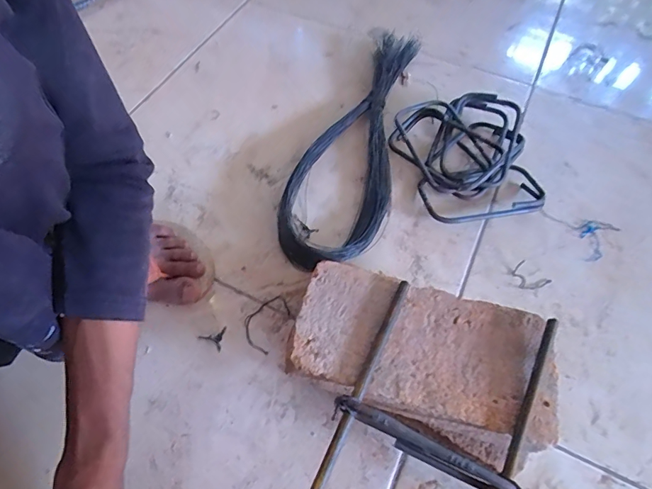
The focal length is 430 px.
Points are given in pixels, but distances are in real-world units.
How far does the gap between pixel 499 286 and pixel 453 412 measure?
0.209 m

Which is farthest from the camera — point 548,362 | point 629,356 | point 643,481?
point 629,356

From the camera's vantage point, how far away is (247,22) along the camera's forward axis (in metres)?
0.707

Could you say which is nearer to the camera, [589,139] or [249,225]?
[249,225]

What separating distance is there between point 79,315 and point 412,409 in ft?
0.855

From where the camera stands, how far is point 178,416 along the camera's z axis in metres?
0.402

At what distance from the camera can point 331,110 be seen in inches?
24.34

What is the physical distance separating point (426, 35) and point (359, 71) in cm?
15.2

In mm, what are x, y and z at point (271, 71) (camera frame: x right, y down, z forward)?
(-83, -261, 652)

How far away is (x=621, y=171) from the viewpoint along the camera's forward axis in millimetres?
590

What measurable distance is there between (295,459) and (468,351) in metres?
0.182

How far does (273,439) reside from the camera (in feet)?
1.315

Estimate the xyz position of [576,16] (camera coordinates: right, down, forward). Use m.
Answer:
(0.586, -0.535, 1.053)

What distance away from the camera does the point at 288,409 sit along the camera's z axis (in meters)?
0.415

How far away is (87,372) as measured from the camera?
30.1 cm

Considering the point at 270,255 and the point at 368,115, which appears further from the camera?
the point at 368,115

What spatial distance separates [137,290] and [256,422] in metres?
0.174

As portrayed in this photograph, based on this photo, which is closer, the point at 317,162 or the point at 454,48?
the point at 317,162

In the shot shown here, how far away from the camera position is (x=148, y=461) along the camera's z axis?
0.383 meters

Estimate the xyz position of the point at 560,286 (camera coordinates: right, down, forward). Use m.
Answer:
(0.261, 0.047, 0.500)

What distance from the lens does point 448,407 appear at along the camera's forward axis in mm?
332

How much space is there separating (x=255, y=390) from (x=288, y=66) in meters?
0.468

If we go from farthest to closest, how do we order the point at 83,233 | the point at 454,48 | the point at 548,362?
the point at 454,48, the point at 548,362, the point at 83,233
